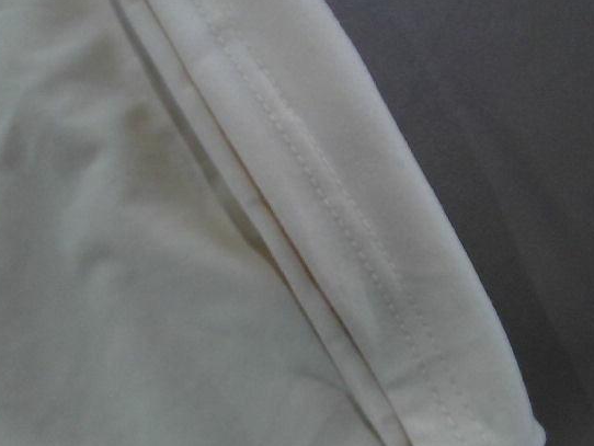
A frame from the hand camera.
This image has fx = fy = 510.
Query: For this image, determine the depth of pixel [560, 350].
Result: 15 cm.
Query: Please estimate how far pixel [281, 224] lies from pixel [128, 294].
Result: 5 cm.
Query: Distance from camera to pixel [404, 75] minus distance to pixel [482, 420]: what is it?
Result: 3 cm.
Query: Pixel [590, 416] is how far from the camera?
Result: 15 cm.
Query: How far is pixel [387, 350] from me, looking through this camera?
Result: 13 cm.
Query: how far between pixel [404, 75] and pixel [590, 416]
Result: 12 cm.
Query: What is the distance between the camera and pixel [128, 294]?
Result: 15 cm.
